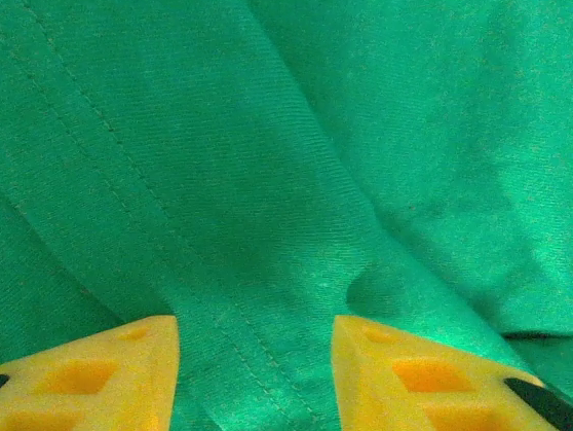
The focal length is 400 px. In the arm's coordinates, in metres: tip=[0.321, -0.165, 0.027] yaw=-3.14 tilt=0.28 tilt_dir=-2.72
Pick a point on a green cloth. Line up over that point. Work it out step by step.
Green cloth: at (255, 145)
Going straight down, the gripper lands at: (251, 330)
Error right in the image ≈ 0.001 m
Error up in the image ≈ 0.045 m
Image right, in the arm's axes = (cos(yaw), sin(yaw)) = (cos(-3.14), sin(-3.14)) = (-1.000, -0.002)
Image up, in the arm's axes = (-sin(yaw), cos(yaw)) = (0.002, -1.000)
Move = error right * image right + error up * image up = 0.001 * (-1.000, -0.002) + 0.045 * (0.002, -1.000) = (-0.001, -0.045) m
Goal = tip + move = (0.321, -0.165) + (-0.001, -0.045) = (0.320, -0.210) m
Distance to move = sqrt((-0.001)^2 + (-0.045)^2) = 0.045 m
Lined up to begin with (within 0.02 m)? 0.045 >= 0.02, so no
